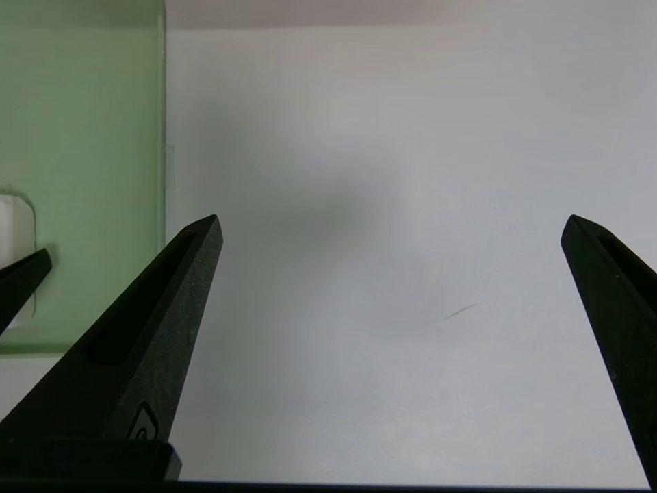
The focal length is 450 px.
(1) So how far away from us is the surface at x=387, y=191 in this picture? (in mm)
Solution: 308 millimeters
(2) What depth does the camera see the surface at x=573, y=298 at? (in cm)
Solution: 29.7 centimeters
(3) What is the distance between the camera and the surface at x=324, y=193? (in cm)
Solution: 30.9 centimeters
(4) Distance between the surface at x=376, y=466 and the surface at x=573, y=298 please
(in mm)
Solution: 176 millimeters
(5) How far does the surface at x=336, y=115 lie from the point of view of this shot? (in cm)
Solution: 31.3 centimeters
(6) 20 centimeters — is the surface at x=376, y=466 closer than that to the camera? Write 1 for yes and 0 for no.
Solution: 0
